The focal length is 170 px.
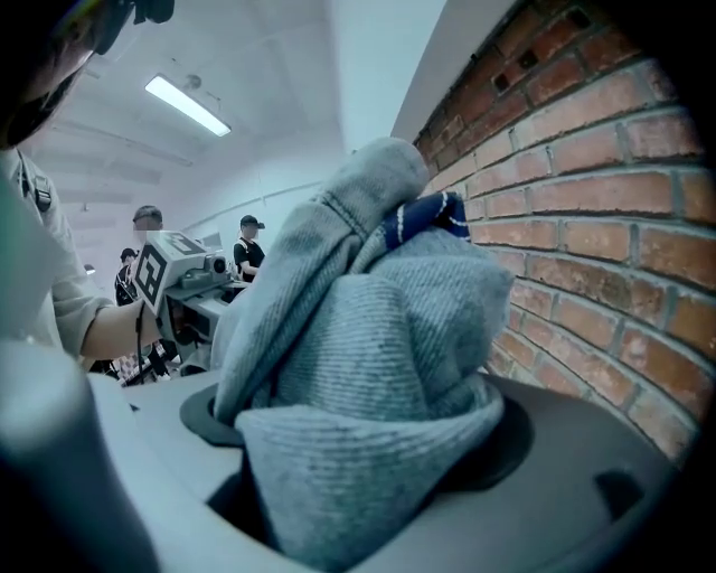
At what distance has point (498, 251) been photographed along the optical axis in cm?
30.1

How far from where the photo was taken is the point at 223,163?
213.7cm

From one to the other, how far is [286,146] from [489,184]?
3.005 m

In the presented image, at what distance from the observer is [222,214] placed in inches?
94.28

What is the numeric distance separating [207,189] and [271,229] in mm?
1578

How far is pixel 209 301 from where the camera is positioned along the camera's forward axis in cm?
14.2

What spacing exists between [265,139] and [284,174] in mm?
771

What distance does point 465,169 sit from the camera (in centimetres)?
33.2

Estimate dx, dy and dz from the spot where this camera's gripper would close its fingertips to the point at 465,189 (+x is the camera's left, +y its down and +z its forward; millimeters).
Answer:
(-305, -305, 252)

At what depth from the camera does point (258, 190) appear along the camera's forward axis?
2.309 m

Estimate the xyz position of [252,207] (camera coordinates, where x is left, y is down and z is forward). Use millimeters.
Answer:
(1627, -1279, 2387)

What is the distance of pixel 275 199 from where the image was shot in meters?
2.362

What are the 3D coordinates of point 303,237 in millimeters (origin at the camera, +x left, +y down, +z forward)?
(21, -21, 69)

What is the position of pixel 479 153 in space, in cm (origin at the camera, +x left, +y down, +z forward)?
(-28.8, -29.9, 27.0)

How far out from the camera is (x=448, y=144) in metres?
0.361

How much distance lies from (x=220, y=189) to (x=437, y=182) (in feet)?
11.149

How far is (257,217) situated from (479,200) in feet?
9.644

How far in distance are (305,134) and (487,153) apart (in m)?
2.935

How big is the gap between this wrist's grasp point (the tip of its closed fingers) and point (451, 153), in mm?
574

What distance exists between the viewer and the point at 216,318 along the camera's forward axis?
0.409ft
